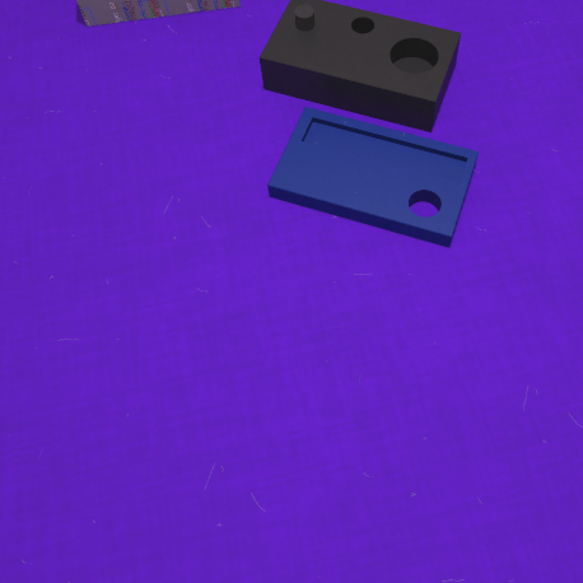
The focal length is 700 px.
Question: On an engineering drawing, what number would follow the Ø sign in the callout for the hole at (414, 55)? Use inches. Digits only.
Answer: 1.3

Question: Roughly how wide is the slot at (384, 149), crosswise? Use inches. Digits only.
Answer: 0.9

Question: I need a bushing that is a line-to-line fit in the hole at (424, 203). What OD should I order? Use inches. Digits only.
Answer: 0.8

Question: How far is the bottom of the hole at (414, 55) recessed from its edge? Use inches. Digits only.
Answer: 0.7

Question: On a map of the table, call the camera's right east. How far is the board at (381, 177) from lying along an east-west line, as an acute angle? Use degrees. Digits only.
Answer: 21

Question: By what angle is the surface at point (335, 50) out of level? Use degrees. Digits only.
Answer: 0

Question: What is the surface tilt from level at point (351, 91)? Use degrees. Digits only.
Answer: 90

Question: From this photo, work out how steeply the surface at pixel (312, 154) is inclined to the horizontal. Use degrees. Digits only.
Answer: 0

